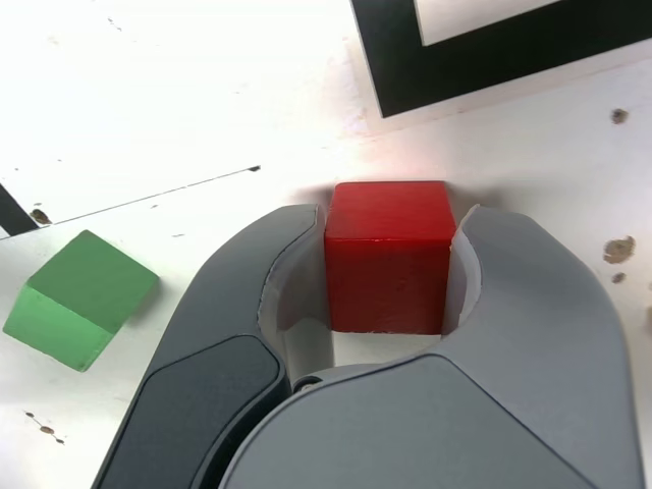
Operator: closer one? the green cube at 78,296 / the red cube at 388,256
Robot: Should be the red cube.
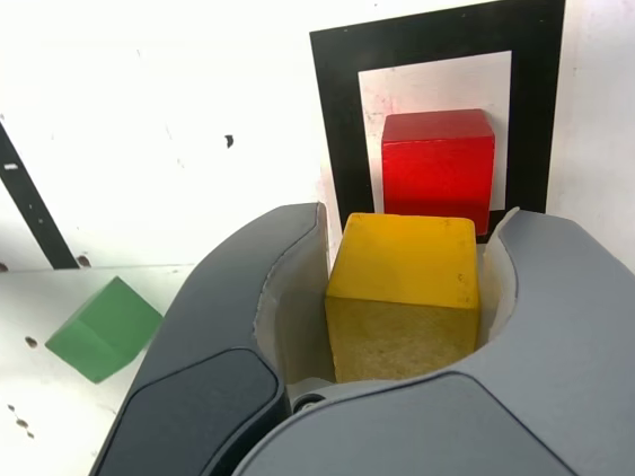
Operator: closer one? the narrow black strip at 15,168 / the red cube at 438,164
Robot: Should be the red cube.
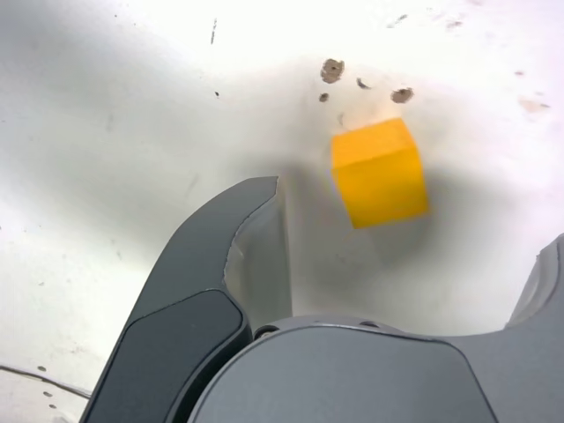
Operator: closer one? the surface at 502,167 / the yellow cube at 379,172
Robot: Should be the yellow cube at 379,172.
